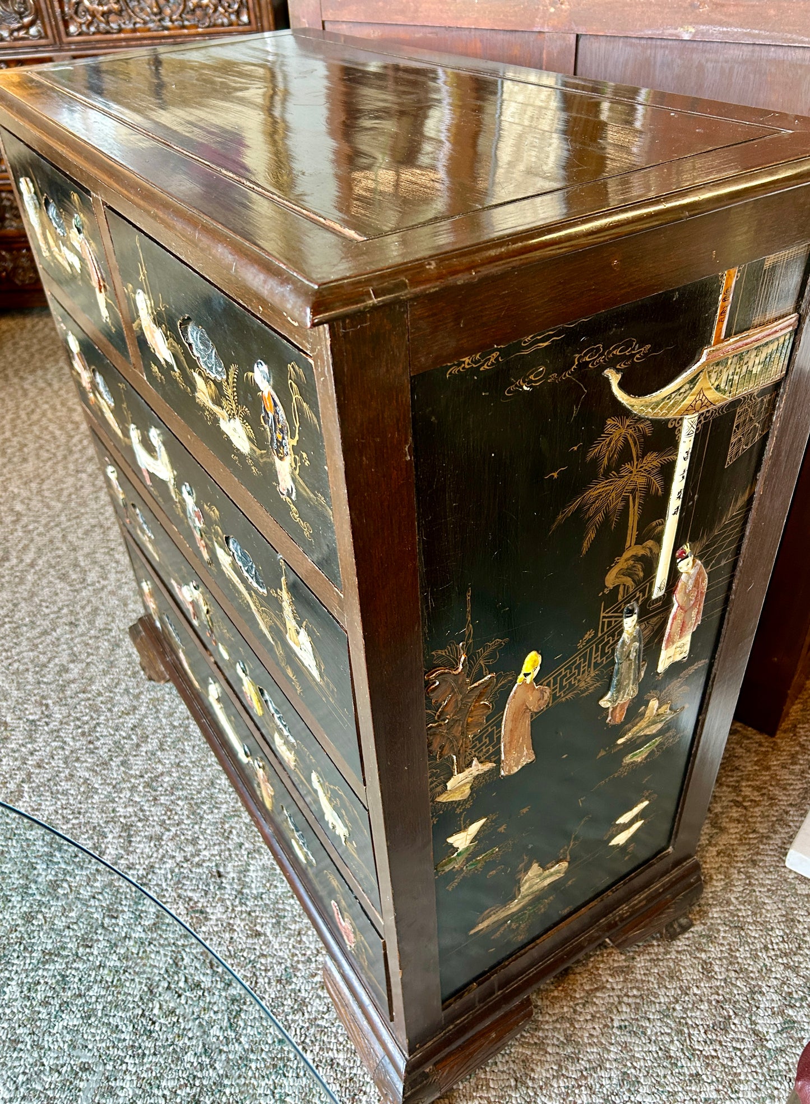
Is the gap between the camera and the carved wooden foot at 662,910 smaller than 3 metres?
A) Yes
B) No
A) Yes
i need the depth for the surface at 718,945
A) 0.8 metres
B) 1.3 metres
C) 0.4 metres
B) 1.3 metres
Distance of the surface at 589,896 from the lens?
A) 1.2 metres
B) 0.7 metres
A) 1.2 metres
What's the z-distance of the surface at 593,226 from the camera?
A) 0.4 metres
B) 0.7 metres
B) 0.7 metres
